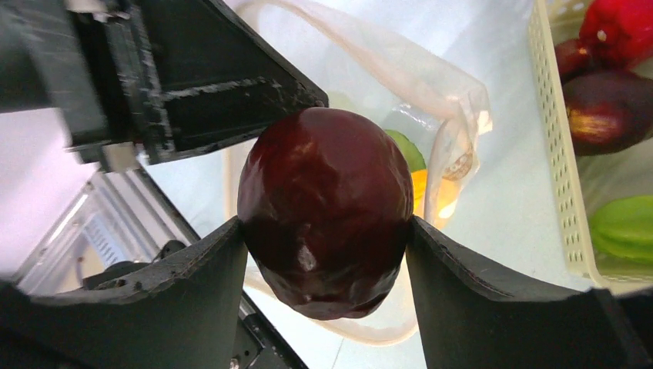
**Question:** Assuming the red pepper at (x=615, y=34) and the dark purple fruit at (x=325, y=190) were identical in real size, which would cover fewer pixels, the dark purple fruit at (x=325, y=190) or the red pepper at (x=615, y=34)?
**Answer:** the red pepper

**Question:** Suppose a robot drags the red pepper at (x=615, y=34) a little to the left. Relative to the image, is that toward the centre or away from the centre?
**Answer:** toward the centre

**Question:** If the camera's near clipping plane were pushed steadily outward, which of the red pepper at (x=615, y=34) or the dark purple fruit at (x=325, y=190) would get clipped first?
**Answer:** the dark purple fruit

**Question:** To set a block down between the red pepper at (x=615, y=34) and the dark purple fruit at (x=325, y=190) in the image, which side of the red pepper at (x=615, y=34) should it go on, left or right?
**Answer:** left

